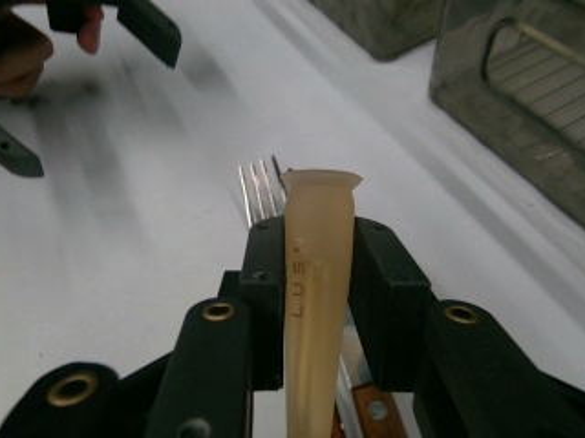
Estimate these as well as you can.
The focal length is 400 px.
Query: When you look at this photo, can you tell me which of the two, point (97, 53) or point (553, 305), is positioned farther away from the camera that took it?
A: point (553, 305) B: point (97, 53)
Result: B
Query: Depth of point (430, 177) from the viewer?
A: 19.0 centimeters B: 41.5 centimeters
Result: A
Query: At what distance from the camera does point (542, 219) appear?
A: 17.1 centimeters B: 30.7 centimeters
Result: A
Query: Estimate the distance from the camera to point (234, 232).
A: 30.9 centimeters B: 11.7 centimeters C: 19.0 centimeters
Result: C
Query: point (225, 230) further than 10 centimeters from cam
A: No B: Yes
Result: B
